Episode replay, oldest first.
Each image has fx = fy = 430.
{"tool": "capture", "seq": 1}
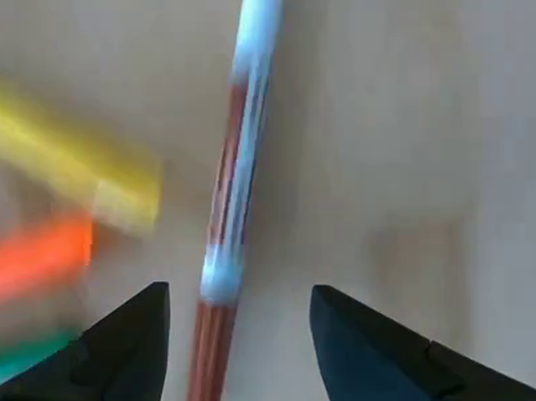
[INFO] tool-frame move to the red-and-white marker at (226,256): left: 5 mm / up: 8 mm / forward: 15 mm
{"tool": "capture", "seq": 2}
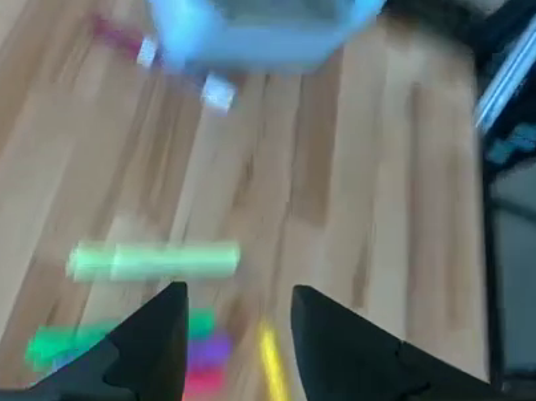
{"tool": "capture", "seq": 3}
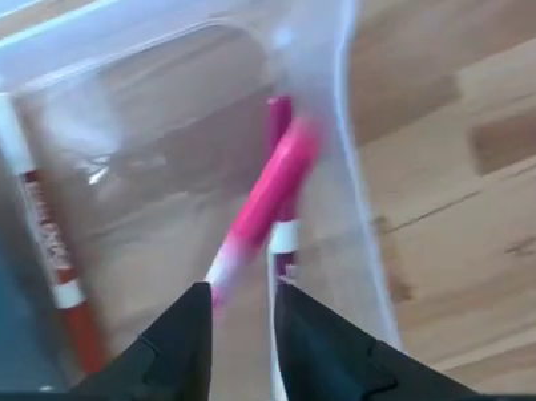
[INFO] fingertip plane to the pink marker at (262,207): 51 mm
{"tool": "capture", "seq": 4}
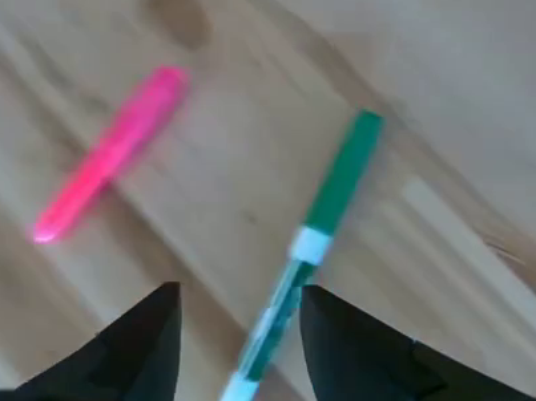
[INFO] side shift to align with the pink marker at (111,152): left: 50 mm
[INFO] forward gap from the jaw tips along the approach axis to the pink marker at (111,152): 77 mm
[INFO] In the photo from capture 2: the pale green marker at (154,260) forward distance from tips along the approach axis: 187 mm
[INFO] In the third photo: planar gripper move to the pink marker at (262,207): right: 9 mm / up: 11 mm
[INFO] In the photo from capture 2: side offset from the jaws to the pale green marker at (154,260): left: 50 mm
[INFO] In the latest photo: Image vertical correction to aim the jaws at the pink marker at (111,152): up
